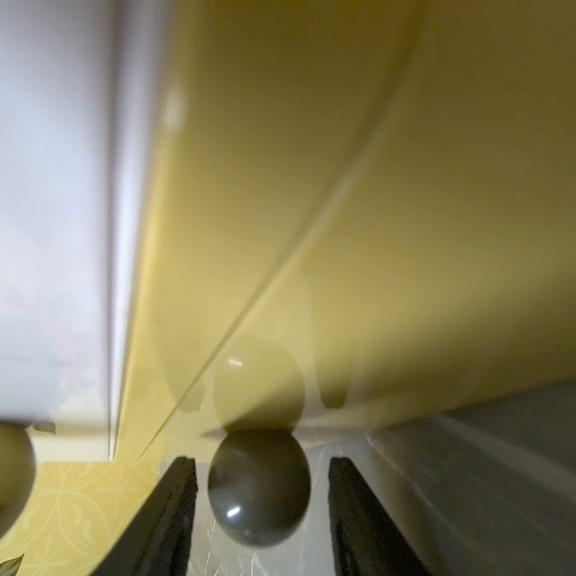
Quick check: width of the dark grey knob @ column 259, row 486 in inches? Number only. 1.1
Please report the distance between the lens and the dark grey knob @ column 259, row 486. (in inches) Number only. 3.3
